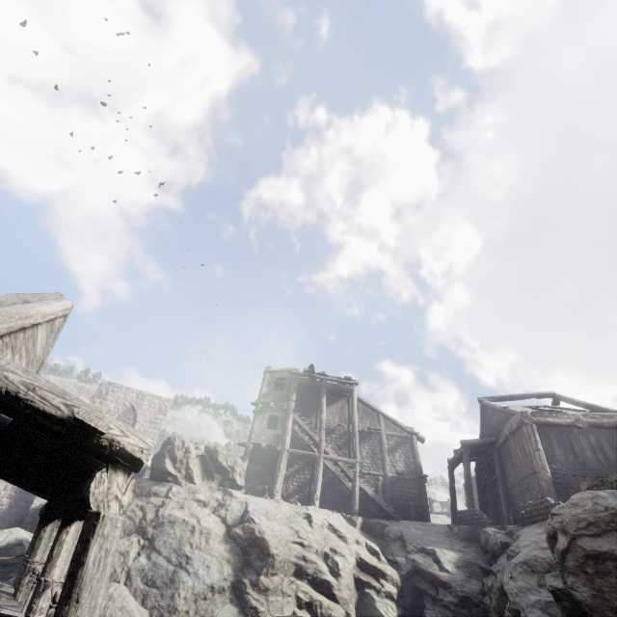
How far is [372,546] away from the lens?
1391cm

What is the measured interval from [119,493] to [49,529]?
335 inches

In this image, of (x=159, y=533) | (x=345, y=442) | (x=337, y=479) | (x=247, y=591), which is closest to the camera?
(x=247, y=591)

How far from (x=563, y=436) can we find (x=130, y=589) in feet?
67.8

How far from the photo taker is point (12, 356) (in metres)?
6.05

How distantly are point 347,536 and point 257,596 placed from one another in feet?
16.0

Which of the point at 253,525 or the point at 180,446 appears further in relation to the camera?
the point at 180,446

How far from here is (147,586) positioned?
10.5m

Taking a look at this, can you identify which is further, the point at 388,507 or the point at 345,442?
the point at 345,442

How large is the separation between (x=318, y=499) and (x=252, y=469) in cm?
549

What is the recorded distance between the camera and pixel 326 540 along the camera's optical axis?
13312mm

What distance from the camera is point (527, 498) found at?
1648 centimetres

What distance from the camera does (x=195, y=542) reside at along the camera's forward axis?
460 inches

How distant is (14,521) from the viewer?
827 inches

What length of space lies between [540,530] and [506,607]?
3110 mm

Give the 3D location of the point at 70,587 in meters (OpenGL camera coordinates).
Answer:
(-2.49, -2.92, -3.23)

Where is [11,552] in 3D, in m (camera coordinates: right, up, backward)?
(-14.13, -11.61, -14.66)

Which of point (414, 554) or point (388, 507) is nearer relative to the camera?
point (414, 554)

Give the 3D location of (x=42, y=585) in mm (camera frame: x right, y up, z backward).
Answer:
(-5132, -5356, -5961)

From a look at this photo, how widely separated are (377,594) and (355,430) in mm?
9167

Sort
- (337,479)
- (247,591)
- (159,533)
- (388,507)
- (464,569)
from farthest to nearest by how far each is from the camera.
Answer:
(337,479)
(388,507)
(464,569)
(159,533)
(247,591)

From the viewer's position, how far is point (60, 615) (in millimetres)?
3111

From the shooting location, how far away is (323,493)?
20.3 m
